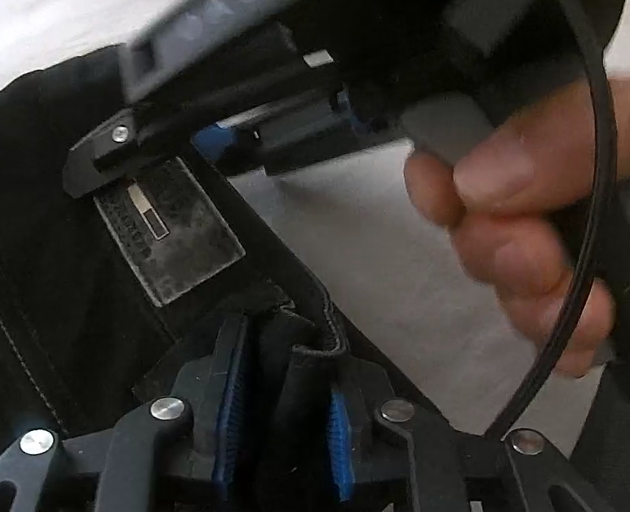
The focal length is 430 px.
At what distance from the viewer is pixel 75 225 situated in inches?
5.99

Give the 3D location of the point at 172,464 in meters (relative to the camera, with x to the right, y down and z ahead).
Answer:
(-0.024, 0.037, 0.066)

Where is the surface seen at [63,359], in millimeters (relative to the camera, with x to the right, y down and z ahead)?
(-89, 39, 133)

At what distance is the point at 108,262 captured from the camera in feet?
0.501

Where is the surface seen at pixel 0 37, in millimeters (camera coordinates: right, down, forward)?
(-229, -156, 221)

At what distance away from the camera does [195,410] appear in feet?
0.256

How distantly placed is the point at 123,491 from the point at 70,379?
98 millimetres

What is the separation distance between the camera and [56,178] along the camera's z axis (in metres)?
0.153

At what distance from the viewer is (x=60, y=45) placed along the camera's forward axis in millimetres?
228

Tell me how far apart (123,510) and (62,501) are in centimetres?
1.6

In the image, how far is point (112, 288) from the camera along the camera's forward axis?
150mm

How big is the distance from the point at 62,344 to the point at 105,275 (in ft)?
0.104

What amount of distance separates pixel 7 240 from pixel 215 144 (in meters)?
0.098

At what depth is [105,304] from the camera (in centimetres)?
14.6

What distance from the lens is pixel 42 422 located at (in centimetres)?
12.1

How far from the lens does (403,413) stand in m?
0.079

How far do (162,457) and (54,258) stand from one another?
111 mm
